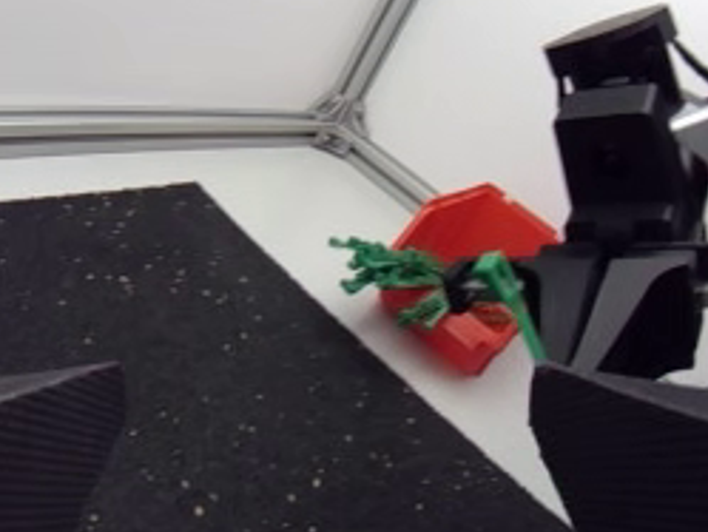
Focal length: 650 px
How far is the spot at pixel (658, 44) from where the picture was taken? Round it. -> Estimated at 24 cm.
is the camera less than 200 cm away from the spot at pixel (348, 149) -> yes
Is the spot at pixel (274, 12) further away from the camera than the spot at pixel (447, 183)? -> no
